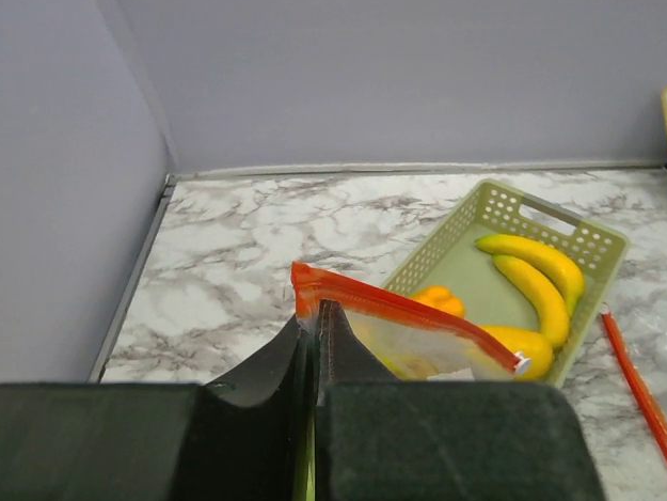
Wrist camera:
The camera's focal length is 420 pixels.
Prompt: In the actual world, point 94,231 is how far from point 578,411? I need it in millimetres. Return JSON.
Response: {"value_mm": 636}

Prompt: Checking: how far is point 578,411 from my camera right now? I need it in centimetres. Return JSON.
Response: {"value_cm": 45.5}

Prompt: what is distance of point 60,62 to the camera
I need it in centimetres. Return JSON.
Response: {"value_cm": 49.9}

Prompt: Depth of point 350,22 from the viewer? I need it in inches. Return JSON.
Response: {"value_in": 24.3}

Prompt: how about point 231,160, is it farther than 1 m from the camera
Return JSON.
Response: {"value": false}

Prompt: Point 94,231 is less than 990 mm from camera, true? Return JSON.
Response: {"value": true}

